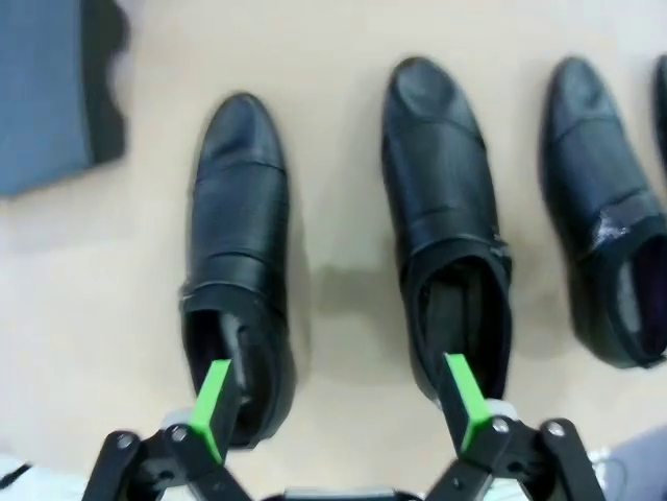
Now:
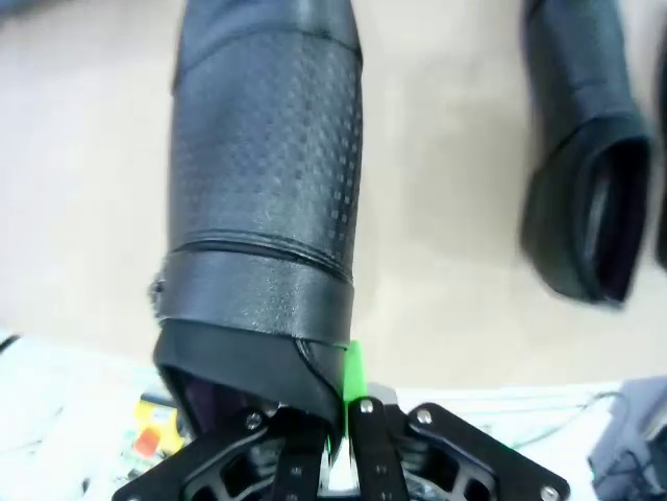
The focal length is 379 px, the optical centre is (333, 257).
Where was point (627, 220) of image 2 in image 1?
[488, 333]
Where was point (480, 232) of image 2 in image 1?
[377, 361]
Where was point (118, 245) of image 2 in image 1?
[99, 393]
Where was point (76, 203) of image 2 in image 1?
[64, 358]
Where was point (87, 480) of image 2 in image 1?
out of view
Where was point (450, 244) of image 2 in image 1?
[353, 375]
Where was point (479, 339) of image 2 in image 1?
[405, 450]
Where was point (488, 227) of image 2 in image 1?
[383, 355]
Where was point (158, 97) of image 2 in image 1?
[110, 279]
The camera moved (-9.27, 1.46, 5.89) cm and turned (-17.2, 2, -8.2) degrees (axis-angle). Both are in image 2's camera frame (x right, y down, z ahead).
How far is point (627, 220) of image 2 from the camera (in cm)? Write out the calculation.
In image 1: (488, 333)
Lens distortion: too large to triangulate
Depth ≈ 18.6 cm
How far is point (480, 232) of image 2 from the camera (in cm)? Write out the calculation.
In image 1: (377, 361)
Lens distortion: too large to triangulate
Depth ≈ 27.8 cm
